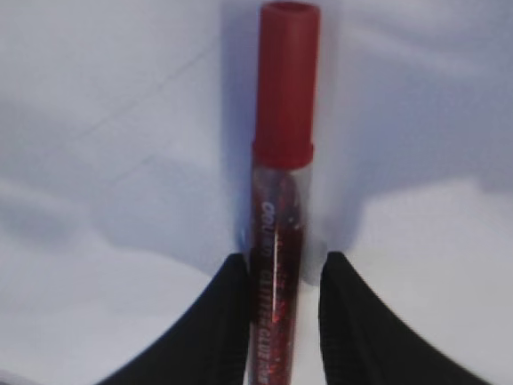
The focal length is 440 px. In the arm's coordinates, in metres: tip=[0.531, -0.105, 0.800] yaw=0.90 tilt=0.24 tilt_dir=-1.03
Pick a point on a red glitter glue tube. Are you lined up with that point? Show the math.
Red glitter glue tube: pixel (280, 201)
Spot straight below the gripper: (282, 266)
Error right in the picture ≈ -0.001 m
Error up in the picture ≈ 0.026 m
Picture right, in the arm's axes = (cos(yaw), sin(yaw)) = (cos(0.90), sin(0.90)) = (0.622, 0.783)
Picture up, in the arm's axes = (-sin(yaw), cos(yaw)) = (-0.783, 0.622)
Move = error right * picture right + error up * picture up = -0.001 * (0.622, 0.783) + 0.026 * (-0.783, 0.622) = (-0.021, 0.015) m
Goal = tip + move = (0.531, -0.105) + (-0.021, 0.015) = (0.510, -0.090) m
Length of the move = sqrt((-0.021)^2 + 0.015^2) = 0.026 m
Lined up (within 0.02 m)? 0.026 >= 0.02, so no
